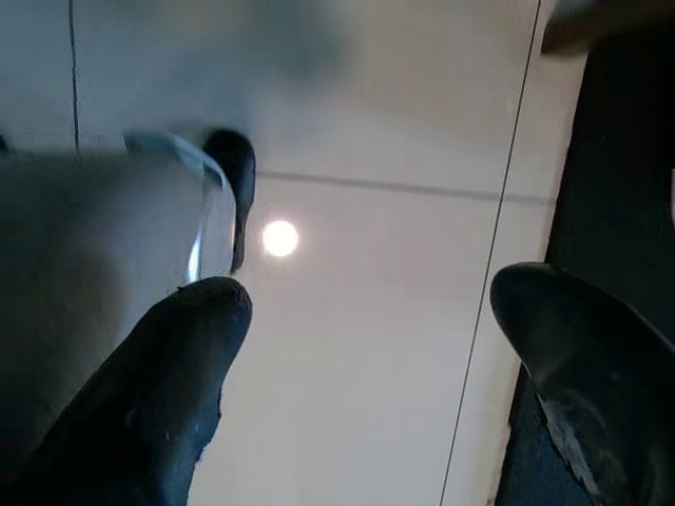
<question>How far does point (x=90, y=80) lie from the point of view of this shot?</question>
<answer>The depth is 505 millimetres.</answer>
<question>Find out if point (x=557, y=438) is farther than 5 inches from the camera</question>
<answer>no</answer>
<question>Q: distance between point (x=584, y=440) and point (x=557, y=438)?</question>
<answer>9 millimetres</answer>
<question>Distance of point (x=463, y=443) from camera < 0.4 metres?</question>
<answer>no</answer>
